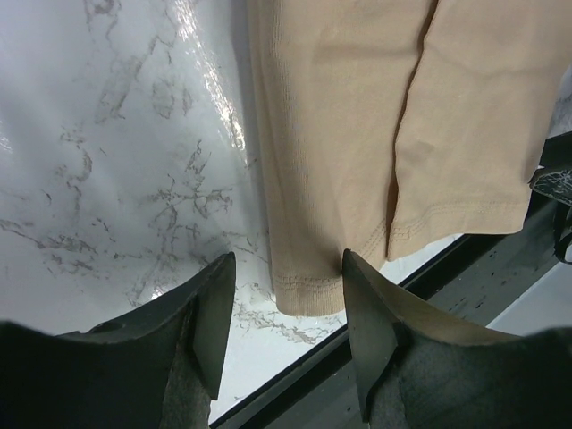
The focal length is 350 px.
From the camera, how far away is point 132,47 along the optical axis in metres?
0.099

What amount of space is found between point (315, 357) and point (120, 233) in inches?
6.19

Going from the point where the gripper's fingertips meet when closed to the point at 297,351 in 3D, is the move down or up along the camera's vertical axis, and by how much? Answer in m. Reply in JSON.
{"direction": "down", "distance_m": 0.063}

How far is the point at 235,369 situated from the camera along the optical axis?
0.618 ft

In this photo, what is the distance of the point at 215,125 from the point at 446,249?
0.203 meters

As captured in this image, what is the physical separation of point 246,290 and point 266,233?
0.031 m

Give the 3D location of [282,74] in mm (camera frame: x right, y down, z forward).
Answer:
(-3, -46, 113)

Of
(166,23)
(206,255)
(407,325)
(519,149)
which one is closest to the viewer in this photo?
(407,325)

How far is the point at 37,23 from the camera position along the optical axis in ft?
0.286

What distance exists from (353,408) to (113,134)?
275 millimetres

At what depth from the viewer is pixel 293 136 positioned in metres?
0.123

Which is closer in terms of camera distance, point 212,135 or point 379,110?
point 212,135

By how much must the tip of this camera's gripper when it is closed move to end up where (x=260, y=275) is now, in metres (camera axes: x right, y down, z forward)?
(-0.013, 0.010, 0.016)

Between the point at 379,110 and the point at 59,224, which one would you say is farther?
the point at 379,110

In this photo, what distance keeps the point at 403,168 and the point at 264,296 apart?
92mm

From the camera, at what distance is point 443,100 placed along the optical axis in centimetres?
16.4

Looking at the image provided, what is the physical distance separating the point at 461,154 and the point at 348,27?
10.2 cm

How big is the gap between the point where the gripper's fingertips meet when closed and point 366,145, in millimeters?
61

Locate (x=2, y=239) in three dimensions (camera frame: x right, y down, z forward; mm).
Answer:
(-87, 7, 104)

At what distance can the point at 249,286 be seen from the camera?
16.6 centimetres

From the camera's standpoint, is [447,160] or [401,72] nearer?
[401,72]

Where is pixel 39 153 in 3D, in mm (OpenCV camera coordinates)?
(-72, -18, 99)

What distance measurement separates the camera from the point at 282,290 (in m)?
0.159

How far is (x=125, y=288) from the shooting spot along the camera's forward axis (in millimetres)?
133

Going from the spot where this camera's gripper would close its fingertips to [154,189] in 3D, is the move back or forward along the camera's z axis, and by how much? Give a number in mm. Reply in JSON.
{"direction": "back", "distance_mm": 28}

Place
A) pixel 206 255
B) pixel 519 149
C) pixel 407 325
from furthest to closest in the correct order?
1. pixel 519 149
2. pixel 206 255
3. pixel 407 325

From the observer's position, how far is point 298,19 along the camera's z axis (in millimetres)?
111
